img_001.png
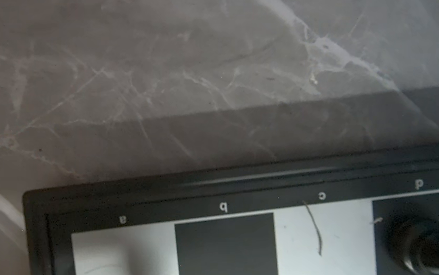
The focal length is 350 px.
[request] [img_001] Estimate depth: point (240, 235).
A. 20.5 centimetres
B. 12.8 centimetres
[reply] B
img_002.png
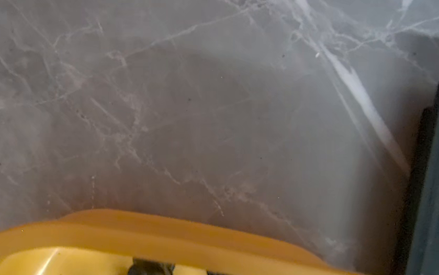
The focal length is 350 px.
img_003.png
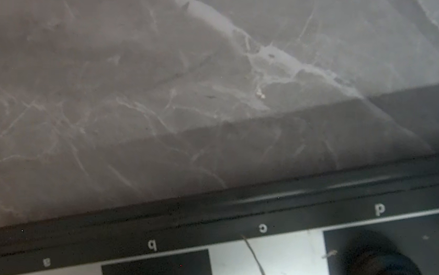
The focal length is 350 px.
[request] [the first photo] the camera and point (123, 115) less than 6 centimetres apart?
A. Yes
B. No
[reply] B
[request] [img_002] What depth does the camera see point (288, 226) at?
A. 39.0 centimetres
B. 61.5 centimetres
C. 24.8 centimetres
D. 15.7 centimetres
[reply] D
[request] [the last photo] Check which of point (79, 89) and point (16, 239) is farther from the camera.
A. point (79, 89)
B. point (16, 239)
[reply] A
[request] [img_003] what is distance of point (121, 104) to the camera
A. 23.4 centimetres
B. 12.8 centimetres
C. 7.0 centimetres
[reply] B
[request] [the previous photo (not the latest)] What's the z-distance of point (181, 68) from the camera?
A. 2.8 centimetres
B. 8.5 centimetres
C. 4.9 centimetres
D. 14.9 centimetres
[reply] D
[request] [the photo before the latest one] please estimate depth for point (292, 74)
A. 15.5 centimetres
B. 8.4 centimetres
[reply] A
